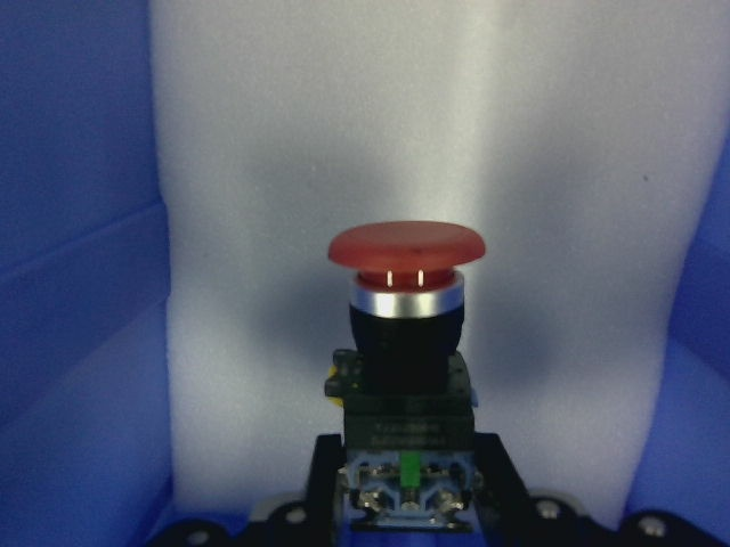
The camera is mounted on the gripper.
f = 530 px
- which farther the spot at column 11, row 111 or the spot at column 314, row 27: The spot at column 314, row 27.
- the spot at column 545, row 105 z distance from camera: 15.9 centimeters.
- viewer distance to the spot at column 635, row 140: 16.1 centimeters.
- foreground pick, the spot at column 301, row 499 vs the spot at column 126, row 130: The spot at column 301, row 499.
